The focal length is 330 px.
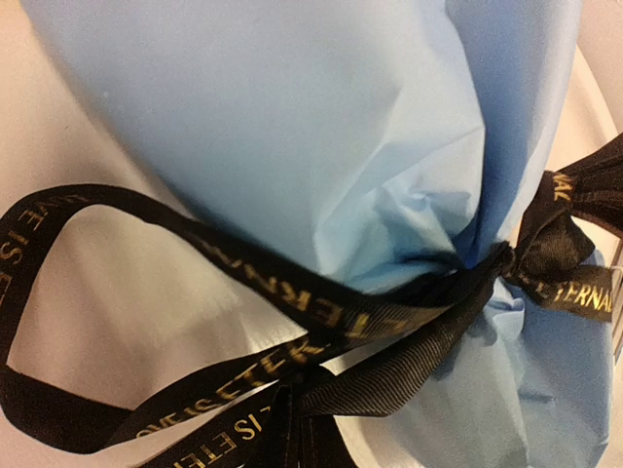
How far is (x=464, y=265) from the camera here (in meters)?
0.107

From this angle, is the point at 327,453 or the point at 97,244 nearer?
the point at 327,453

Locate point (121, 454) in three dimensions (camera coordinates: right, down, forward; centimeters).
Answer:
(-7.6, 9.4, 10.1)

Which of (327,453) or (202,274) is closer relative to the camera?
(327,453)

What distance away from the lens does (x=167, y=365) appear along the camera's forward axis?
0.116m

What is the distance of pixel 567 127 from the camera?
27.1 centimetres

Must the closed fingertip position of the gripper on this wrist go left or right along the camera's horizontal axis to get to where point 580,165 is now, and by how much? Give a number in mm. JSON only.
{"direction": "right", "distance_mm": 140}

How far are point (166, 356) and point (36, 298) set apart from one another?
5.9 centimetres

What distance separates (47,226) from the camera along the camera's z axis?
0.345ft

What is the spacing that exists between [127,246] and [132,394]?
6.0 centimetres

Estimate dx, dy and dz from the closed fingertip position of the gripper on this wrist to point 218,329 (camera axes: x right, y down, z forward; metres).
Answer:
(-0.034, -0.011, 0.032)

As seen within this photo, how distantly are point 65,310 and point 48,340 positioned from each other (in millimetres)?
16

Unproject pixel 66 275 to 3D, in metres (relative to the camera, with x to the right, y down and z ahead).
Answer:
(-0.093, 0.019, 0.107)

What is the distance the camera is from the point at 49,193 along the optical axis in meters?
0.105

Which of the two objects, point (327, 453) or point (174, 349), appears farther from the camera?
point (174, 349)

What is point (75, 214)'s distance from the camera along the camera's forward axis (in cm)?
11.1

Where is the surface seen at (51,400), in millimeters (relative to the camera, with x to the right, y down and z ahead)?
(-102, 70, 95)

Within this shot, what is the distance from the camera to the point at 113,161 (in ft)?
0.393

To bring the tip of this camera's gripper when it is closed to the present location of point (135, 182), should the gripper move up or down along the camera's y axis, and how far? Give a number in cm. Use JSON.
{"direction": "up", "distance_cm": 7.0}

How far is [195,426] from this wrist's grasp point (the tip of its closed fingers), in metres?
0.057

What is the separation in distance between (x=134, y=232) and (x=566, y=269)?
0.585 feet

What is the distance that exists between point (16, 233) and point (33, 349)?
0.154 feet

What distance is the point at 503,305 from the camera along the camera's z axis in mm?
118

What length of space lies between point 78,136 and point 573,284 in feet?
0.707

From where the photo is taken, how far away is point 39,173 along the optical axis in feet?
0.350
